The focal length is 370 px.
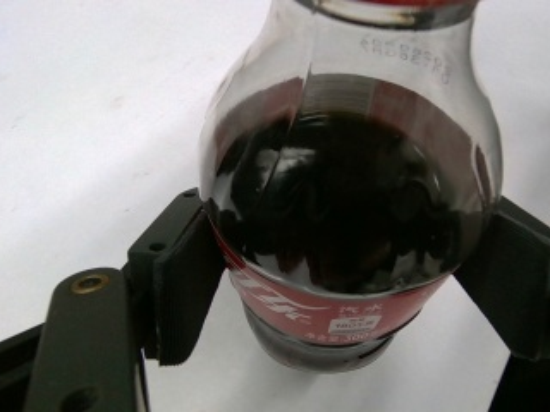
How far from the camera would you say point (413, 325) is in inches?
7.23

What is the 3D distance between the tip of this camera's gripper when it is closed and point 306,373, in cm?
9.8

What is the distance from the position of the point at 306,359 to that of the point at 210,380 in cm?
7.8

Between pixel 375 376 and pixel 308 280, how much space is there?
0.423ft

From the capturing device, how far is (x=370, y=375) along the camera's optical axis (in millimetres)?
172

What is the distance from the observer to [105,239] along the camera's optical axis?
20.8 cm

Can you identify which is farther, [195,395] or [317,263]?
[195,395]

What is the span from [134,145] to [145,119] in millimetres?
22

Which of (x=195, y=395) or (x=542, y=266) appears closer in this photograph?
(x=542, y=266)

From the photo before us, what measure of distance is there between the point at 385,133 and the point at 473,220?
0.029 meters

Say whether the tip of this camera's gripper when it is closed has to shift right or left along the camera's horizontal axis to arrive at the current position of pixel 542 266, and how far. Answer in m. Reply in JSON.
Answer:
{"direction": "right", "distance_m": 0.034}

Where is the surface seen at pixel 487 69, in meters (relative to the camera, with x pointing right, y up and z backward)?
(0.172, 0.111, -0.286)

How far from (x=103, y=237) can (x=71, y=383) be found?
0.169 meters

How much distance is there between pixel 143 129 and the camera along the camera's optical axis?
249mm

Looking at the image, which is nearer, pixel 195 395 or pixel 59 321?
pixel 59 321

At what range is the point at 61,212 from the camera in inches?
8.53

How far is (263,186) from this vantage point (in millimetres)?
68

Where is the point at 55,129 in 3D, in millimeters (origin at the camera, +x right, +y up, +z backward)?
(-137, 48, -248)

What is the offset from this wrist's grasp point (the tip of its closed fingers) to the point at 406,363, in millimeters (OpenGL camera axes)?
(43, -74, -64)

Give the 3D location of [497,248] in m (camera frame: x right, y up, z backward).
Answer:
(0.053, -0.010, -0.084)

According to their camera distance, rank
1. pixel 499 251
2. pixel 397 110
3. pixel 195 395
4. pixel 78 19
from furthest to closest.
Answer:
pixel 78 19, pixel 195 395, pixel 499 251, pixel 397 110

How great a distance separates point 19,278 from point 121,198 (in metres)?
0.062

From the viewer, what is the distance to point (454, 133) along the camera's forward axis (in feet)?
0.214

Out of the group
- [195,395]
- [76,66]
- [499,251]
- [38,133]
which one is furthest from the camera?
[76,66]

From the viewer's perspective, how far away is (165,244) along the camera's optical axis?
0.079 metres

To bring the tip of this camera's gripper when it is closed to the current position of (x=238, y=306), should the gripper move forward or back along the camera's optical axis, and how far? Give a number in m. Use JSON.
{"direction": "forward", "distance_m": 0.079}

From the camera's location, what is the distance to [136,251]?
3.01 inches
